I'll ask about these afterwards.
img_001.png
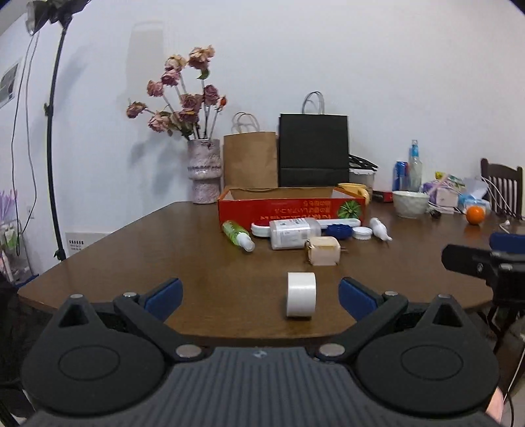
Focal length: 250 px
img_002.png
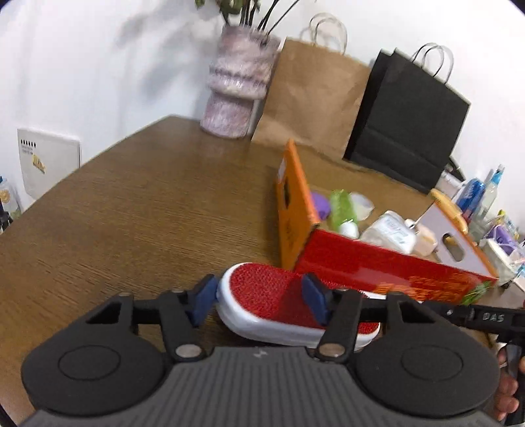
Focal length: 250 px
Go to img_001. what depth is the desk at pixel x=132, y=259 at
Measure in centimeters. 37.0 centimetres
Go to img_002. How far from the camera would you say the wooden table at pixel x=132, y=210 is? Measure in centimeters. 23.4 centimetres
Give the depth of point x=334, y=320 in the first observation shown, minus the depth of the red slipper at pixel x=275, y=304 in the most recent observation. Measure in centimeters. 8.5 centimetres
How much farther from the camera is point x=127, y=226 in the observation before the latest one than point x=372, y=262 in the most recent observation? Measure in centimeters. 38.7 centimetres
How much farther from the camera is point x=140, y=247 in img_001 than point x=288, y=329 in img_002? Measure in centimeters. 30.7 centimetres
